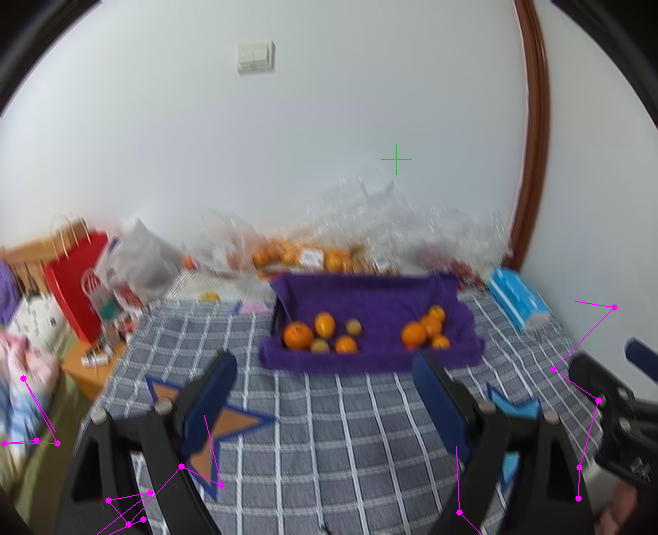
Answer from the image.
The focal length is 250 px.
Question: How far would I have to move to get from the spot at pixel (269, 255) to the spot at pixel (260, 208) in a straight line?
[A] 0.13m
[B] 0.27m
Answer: [A]

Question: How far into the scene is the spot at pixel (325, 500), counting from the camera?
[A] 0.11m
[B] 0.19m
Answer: [B]

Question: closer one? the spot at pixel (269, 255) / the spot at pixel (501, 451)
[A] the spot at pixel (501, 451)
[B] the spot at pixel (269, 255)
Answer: [A]

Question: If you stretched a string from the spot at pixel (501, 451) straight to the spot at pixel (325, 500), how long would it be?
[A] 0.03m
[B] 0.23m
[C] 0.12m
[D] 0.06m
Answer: [B]

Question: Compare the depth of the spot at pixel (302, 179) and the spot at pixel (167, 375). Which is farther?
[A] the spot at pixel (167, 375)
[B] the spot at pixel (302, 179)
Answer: [B]

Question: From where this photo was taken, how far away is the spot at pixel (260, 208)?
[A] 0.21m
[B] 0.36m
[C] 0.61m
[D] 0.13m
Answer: [C]

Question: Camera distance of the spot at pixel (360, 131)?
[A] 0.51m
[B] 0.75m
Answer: [A]

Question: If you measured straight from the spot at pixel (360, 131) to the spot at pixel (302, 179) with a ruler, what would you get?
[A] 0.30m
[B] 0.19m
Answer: [B]

